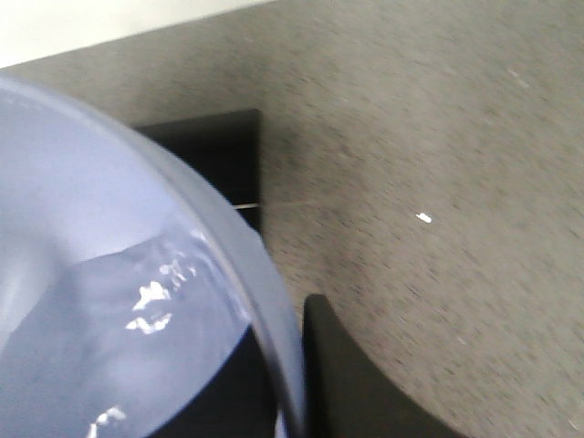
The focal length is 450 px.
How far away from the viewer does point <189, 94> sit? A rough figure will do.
Point <189, 94> sits about 43 centimetres away.
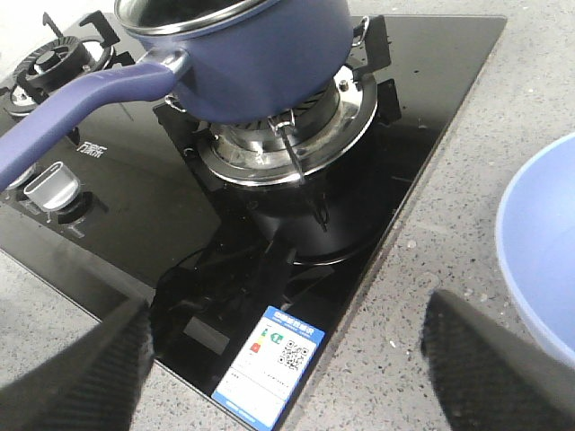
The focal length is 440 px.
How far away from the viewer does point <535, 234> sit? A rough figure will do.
Point <535, 234> sits about 24 centimetres away.
